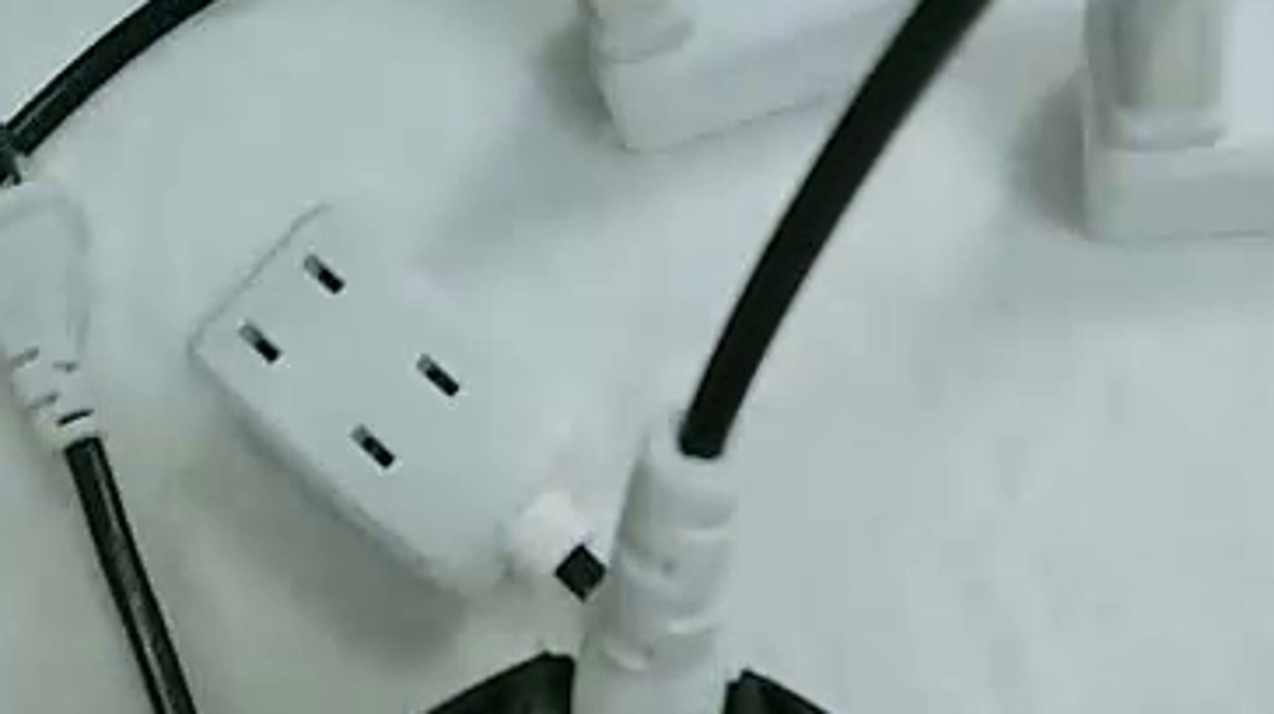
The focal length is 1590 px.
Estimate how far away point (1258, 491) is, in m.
0.196
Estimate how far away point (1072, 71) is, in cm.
21.7
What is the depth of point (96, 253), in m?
0.242
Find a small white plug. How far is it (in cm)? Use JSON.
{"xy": [656, 670], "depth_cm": 12.6}
